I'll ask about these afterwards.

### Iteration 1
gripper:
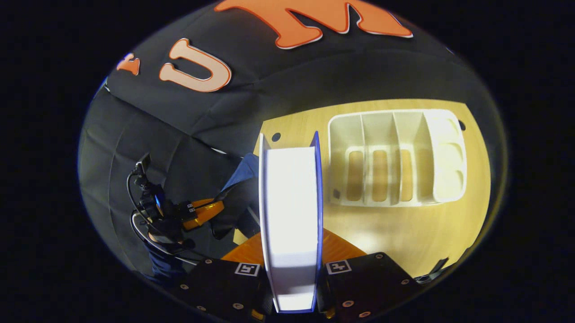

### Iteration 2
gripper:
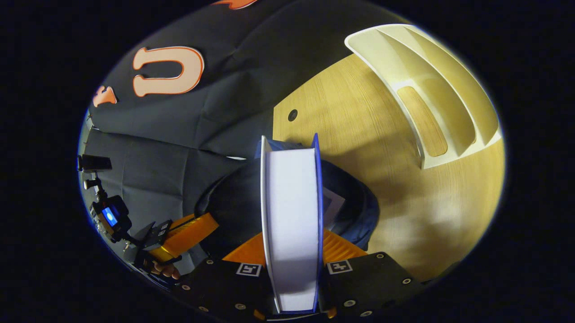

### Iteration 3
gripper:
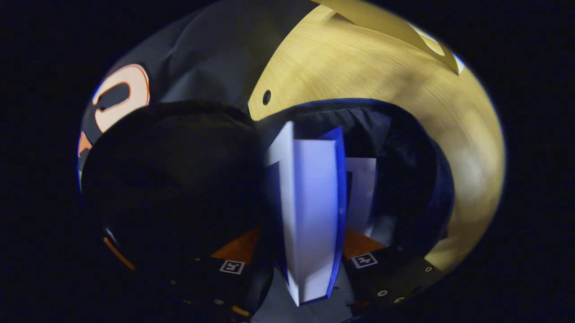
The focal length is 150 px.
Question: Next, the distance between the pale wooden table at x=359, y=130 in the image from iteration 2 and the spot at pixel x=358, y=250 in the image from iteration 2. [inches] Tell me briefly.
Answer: Straight line: 12.0 in.

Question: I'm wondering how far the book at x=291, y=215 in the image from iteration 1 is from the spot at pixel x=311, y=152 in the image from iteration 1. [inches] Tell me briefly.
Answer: My estimate is 2.2 in.

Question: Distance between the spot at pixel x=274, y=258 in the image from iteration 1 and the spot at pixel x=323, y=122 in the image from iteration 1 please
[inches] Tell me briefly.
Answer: Somewhere around 23.1 in.

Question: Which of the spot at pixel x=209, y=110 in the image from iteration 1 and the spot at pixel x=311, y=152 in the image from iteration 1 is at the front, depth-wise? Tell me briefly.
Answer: The spot at pixel x=311, y=152 in the image from iteration 1 sits closer.

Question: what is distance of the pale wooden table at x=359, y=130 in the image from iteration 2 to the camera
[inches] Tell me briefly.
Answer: 12.2 in or so.

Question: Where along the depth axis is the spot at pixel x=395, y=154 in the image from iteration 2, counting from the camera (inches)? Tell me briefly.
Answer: Roughly 9.3 in from the viewpoint.

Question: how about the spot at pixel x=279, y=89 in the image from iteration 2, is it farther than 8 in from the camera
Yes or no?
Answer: yes

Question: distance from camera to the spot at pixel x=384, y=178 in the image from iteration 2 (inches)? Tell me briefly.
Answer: Looks like 10.0 in.

